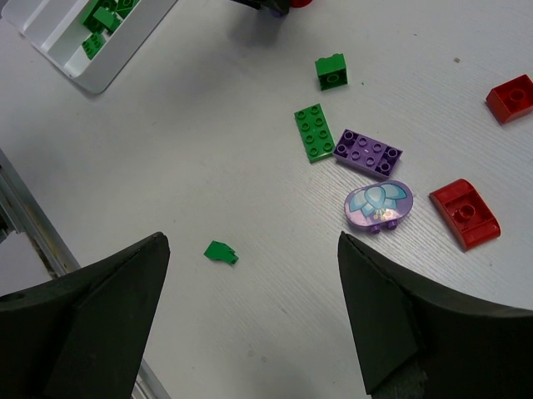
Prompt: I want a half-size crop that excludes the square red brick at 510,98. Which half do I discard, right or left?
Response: right

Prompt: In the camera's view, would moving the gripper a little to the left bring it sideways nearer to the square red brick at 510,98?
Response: no

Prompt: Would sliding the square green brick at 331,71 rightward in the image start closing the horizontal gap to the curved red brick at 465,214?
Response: yes

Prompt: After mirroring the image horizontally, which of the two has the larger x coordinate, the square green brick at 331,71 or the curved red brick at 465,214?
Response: the square green brick

